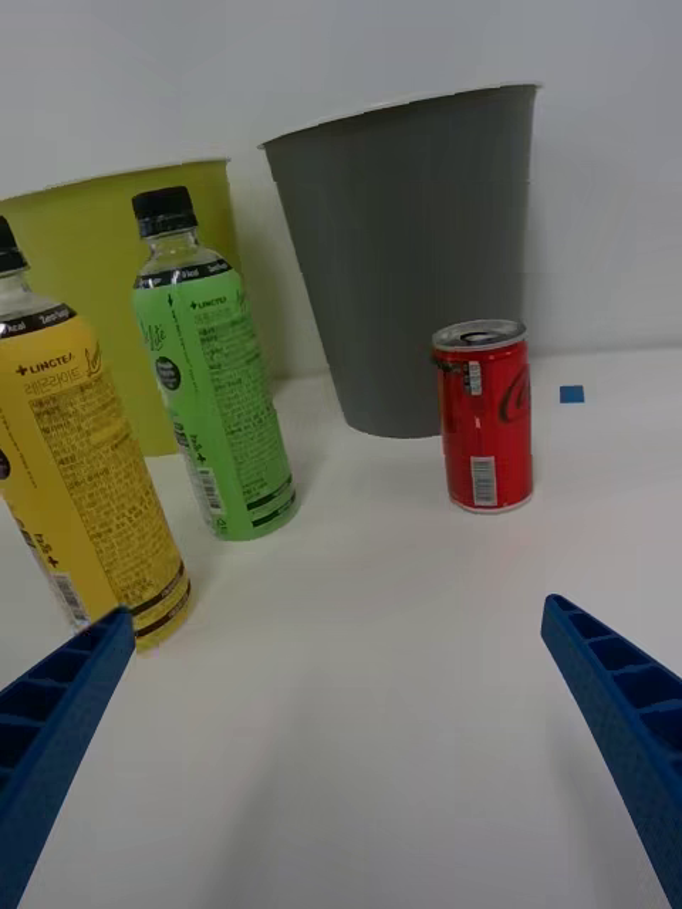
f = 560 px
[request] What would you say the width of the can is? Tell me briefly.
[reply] Roughly 5.0 cm.
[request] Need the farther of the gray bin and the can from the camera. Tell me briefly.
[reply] I think the gray bin.
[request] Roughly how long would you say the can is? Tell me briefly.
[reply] Around 11.4 cm, longest side.
